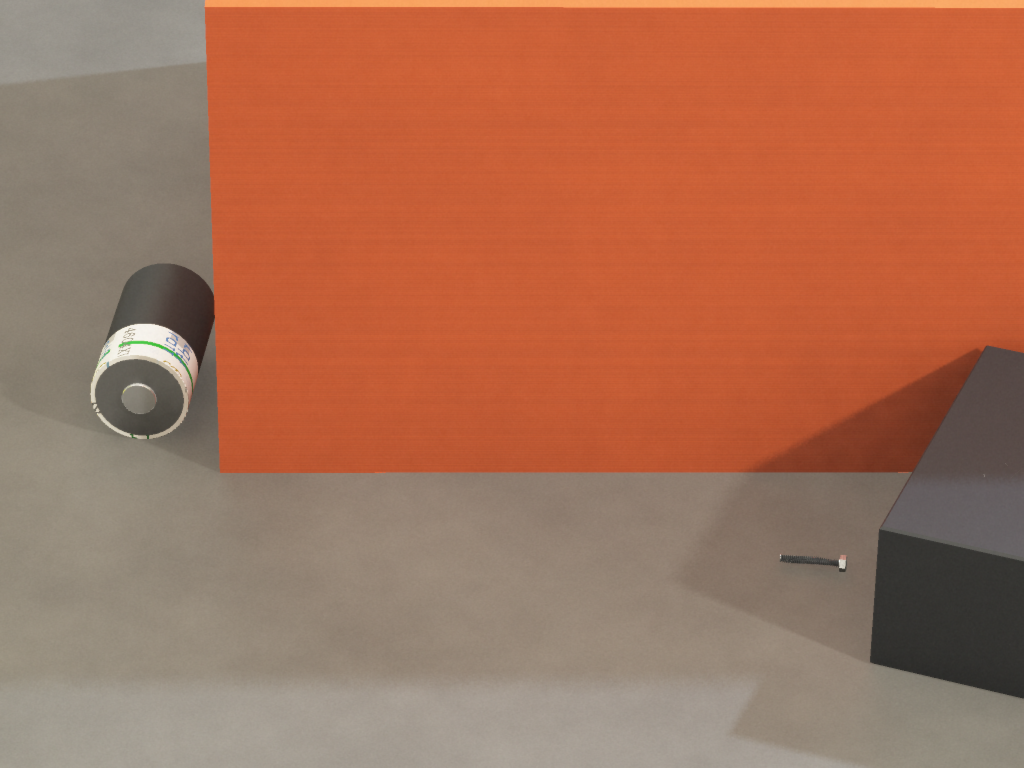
Seen from the camera, the battery at pixel x=153, y=351 lies at a depth of 1.34m.
The distance separating the battery at pixel x=153, y=351 and the spot at x=201, y=59 is roughly 0.28m.
From the lens, the bolt at pixel x=817, y=561 is about 1.29m away.
Of the spot at x=197, y=151 and the spot at x=827, y=104, the one with the larger depth is the spot at x=197, y=151.
The spot at x=951, y=60 lies at roughly 1.26m from the camera.
